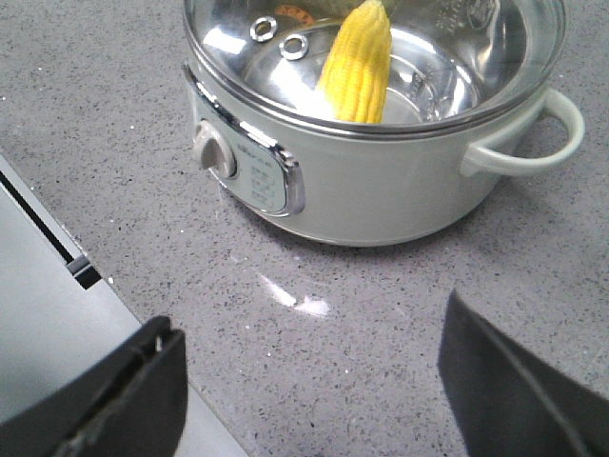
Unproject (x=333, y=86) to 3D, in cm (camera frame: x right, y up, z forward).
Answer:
(2.2, 8.9, 32.0)

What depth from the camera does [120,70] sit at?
460 mm

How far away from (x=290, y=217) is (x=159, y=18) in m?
0.323

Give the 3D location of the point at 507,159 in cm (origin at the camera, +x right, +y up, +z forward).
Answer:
(10.8, 3.0, 24.8)

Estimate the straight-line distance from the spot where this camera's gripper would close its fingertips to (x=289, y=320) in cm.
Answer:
21.3

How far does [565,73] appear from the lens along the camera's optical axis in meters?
0.463

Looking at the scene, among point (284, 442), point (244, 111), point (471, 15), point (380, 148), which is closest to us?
point (380, 148)

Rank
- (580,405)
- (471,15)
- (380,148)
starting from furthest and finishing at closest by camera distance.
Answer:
(471,15) → (380,148) → (580,405)

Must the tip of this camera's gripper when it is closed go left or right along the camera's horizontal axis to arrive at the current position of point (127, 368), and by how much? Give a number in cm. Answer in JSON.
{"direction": "left", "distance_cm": 3.5}

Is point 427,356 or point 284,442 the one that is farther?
point 427,356

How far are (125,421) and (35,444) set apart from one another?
0.020 m

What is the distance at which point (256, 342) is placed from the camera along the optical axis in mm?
317

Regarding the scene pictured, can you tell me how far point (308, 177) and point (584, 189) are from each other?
0.846ft

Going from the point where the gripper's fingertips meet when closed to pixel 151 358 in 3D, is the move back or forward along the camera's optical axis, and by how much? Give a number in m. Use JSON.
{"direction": "back", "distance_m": 0.021}

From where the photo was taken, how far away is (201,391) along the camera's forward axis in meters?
0.300

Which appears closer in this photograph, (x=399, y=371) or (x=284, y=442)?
(x=284, y=442)

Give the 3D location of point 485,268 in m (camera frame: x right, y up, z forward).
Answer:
(0.136, -0.038, 0.348)

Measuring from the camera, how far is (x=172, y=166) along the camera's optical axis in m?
0.398

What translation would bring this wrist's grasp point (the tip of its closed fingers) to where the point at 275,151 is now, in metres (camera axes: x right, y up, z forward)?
(-0.017, 0.069, 0.145)

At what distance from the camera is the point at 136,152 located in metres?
0.405

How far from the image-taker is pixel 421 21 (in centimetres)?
38.6

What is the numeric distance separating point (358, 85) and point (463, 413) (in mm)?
252

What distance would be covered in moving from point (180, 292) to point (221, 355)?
0.183 ft

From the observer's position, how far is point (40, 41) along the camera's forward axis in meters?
0.483

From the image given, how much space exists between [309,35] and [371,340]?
0.253 m

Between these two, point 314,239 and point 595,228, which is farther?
point 595,228

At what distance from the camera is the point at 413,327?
1.063ft
